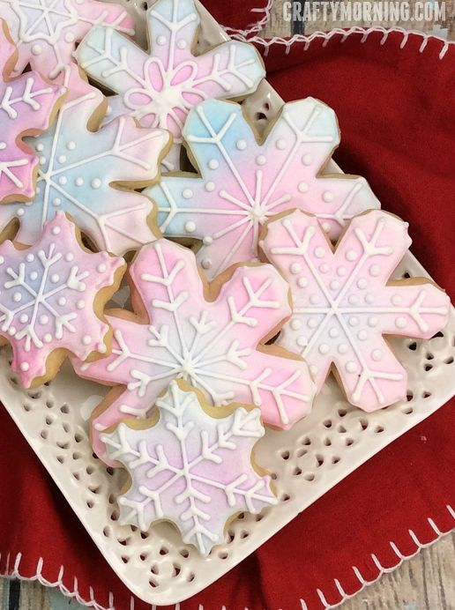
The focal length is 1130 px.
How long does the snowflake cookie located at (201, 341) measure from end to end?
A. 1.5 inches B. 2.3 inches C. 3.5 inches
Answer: C
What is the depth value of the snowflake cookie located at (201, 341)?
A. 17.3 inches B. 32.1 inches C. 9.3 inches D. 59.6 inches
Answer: A
